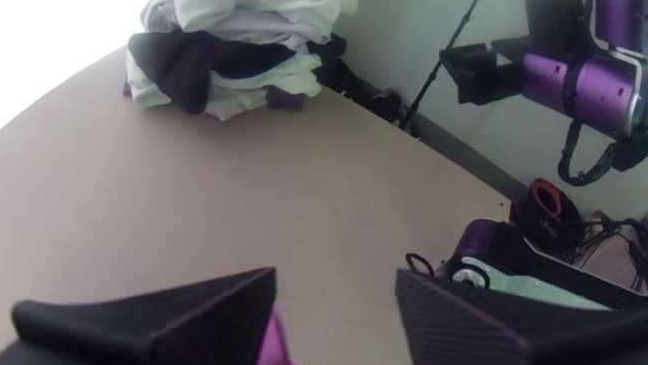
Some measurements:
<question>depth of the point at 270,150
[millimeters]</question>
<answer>479</answer>
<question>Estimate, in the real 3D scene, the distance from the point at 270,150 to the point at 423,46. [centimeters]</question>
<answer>154.5</answer>
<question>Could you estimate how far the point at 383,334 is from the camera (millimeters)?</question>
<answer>360</answer>
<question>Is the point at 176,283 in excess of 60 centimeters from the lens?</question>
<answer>no</answer>
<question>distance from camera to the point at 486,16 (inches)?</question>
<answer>56.6</answer>
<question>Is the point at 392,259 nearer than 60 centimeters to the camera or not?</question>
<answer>yes</answer>
